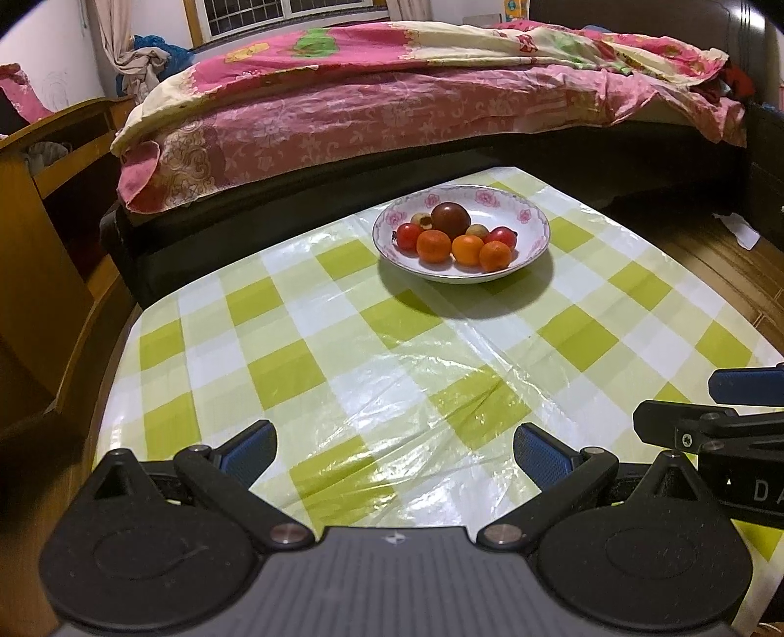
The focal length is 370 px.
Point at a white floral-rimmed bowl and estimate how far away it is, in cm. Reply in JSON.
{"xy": [529, 230], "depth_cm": 35.7}
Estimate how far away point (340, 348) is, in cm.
30.4
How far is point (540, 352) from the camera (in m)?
0.276
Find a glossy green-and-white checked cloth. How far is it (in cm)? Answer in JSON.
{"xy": [342, 343], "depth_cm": 30.7}
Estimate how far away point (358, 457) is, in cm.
23.2
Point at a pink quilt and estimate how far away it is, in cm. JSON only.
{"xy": [392, 98], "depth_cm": 39.7}
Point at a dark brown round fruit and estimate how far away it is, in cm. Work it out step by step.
Location: (451, 219)
Edge pixels: (433, 208), (467, 229)
Size in pixels = √((467 − 433)² + (229 − 208)²) = 40 px
True size ≈ 4.1 cm
Depth = focal length × true size / size in pixels = 370 × 4.1 / 40 = 37.9 cm
